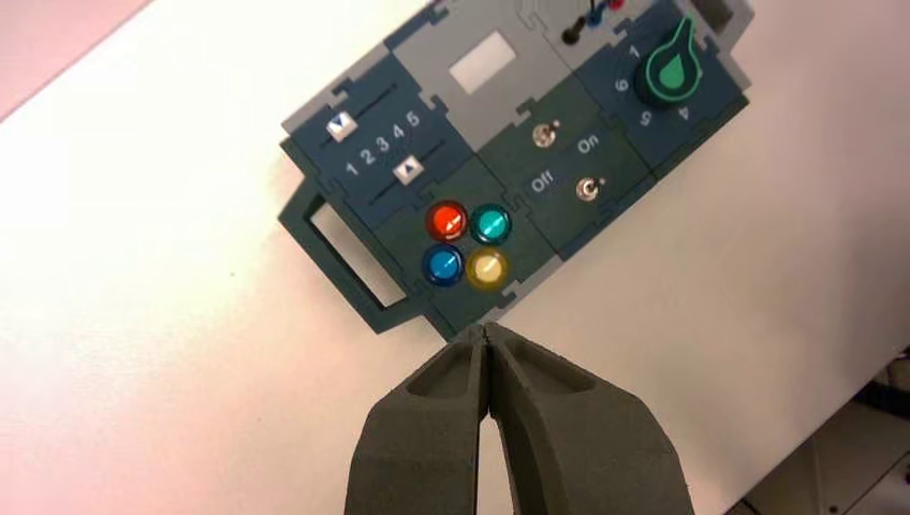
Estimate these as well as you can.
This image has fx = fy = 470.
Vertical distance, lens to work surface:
44.2 cm
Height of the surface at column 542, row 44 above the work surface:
8.6 cm
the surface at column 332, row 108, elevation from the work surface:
8.7 cm
